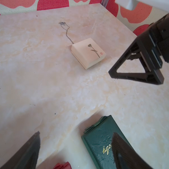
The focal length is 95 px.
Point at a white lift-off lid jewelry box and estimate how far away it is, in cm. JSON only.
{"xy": [88, 53], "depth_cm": 31.2}
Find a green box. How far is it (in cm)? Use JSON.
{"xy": [102, 144], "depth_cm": 19.3}
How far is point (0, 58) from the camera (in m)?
0.27
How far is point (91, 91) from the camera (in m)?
0.29
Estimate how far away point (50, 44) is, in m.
0.34
